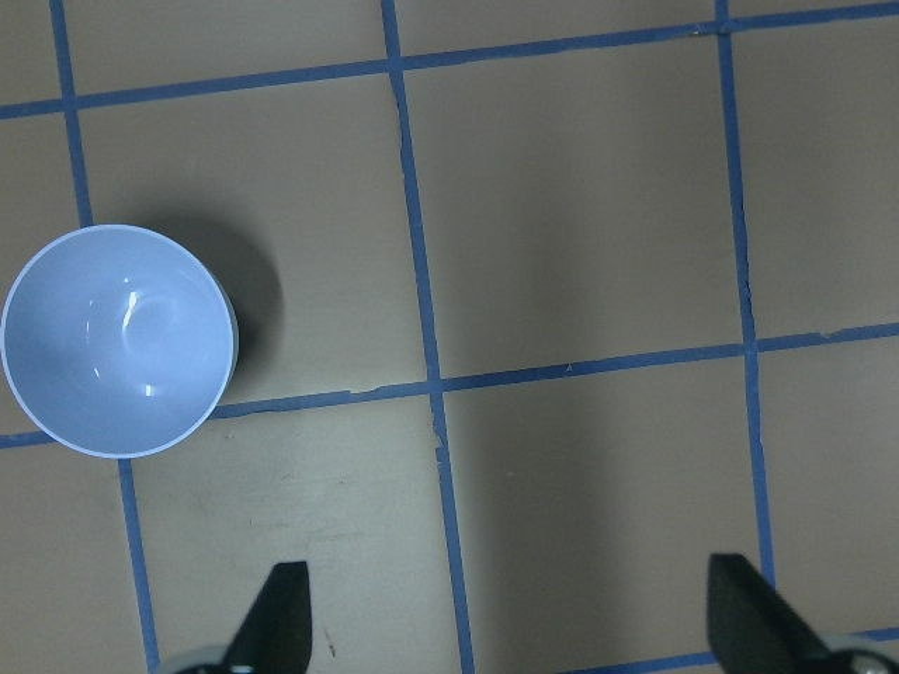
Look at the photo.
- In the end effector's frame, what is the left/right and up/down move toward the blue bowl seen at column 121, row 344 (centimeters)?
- Left by 25.8 cm, then up by 1.8 cm
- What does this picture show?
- A pale bluish-white bowl sits on a beige surface marked with a grid of blue lines, with dark gripper fingers at the bottom edge.
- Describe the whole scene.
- A light-coloured surface is divided into large rectangles by blue lines. A round, empty, pale blue-white bowl sits on the left over one of the line crossings. Two dark, blurry gripper fingers poke in from the bottom left and bottom right.
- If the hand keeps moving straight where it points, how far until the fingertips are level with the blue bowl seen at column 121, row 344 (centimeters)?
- 32.0 cm
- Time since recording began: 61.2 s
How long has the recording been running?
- 61.2 seconds
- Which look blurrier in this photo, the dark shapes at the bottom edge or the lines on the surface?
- The dark shapes at the bottom edge look blurrier, while the lines are fairly sharp.
